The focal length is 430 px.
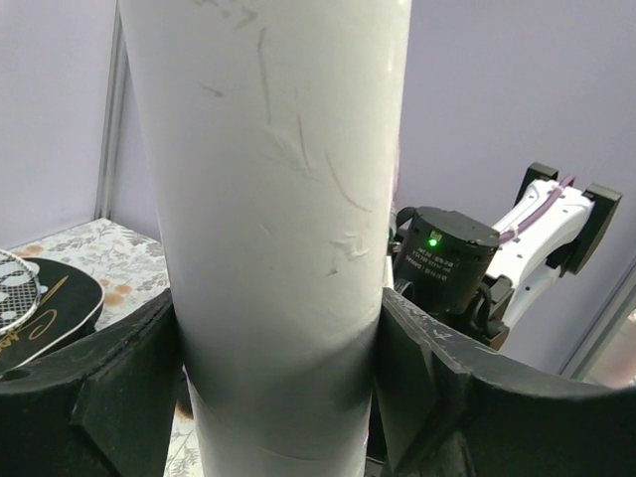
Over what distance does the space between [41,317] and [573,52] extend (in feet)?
2.914

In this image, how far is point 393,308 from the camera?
4.71 inches

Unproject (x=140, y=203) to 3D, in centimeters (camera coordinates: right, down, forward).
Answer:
(-41.4, -8.2, 96.9)

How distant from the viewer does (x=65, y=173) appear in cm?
84.3

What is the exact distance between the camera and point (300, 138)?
0.078m

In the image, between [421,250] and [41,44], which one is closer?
[421,250]

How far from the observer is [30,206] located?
0.789 meters

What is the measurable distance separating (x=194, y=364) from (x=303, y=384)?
3.1 centimetres

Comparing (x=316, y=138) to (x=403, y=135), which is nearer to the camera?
(x=316, y=138)

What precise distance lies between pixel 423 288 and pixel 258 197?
21.3cm

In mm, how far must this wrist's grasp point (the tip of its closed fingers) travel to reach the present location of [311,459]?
52

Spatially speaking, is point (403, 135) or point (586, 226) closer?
point (586, 226)

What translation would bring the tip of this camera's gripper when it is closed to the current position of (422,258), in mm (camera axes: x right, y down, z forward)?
(77, -8, 123)

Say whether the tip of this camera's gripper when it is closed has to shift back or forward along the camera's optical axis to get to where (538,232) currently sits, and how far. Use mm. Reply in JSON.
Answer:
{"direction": "forward", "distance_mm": 270}

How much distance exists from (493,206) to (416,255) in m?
0.550

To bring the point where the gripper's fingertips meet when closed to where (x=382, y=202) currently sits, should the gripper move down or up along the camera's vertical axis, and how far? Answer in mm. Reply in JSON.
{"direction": "up", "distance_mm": 28}

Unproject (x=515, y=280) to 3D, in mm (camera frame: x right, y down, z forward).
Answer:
(167, 36, 373)

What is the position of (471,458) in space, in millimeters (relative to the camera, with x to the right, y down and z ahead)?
(25, 37, 72)

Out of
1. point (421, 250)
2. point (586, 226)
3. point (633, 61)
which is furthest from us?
point (633, 61)

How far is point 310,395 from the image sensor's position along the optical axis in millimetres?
108

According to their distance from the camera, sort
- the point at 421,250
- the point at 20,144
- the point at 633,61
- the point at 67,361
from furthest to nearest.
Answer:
the point at 20,144 > the point at 633,61 > the point at 421,250 > the point at 67,361

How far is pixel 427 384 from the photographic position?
0.300 ft

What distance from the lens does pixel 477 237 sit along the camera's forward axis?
0.268 m

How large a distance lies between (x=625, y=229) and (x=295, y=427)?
795 mm

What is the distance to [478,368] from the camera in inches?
3.11

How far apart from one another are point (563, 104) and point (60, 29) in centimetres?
84.9

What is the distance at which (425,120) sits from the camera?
75.0cm
